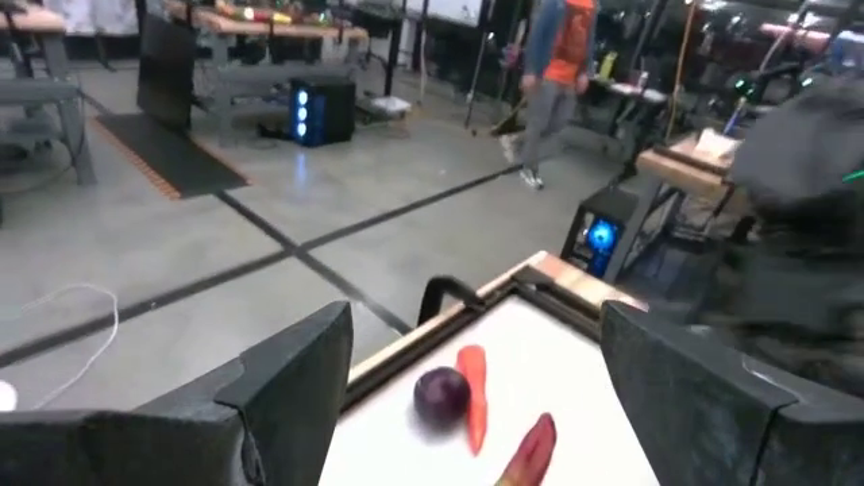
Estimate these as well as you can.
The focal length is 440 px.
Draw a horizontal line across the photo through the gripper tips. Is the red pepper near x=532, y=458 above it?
No.
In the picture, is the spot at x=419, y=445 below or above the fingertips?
In the picture, the spot at x=419, y=445 is below the fingertips.
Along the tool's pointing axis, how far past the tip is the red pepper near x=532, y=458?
26.5 cm in the pointing direction.
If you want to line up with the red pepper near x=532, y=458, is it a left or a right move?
right
